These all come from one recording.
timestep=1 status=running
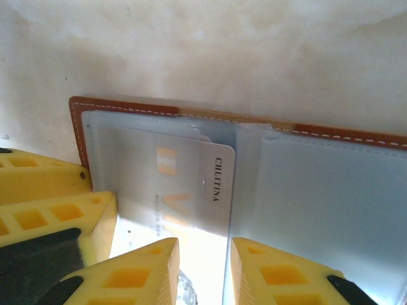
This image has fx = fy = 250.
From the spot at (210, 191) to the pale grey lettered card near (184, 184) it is 0.4 inches.
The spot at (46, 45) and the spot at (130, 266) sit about 4.2 inches from each other.
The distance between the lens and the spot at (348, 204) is 3.3 inches.
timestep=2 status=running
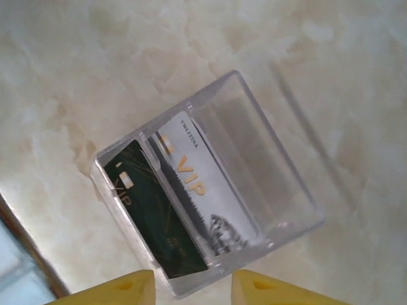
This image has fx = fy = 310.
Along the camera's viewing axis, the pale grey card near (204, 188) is 7.4 inches out.
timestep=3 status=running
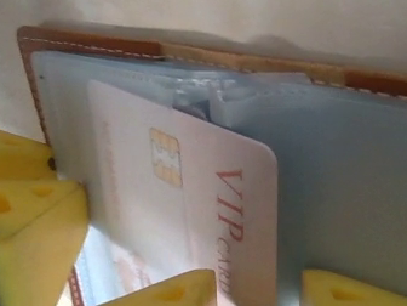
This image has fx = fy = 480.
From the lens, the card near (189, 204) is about 4.1 inches away.
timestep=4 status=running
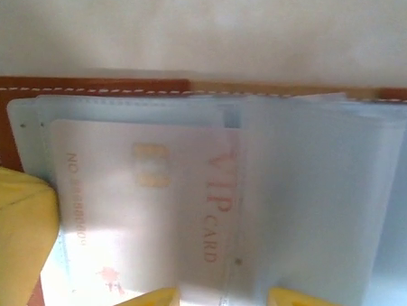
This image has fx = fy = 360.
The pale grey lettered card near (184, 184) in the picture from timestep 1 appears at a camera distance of 3.9 inches.
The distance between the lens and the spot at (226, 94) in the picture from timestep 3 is 3.4 inches.
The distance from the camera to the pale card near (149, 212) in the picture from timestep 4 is 3.7 inches.
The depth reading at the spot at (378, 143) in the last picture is 3.1 inches.
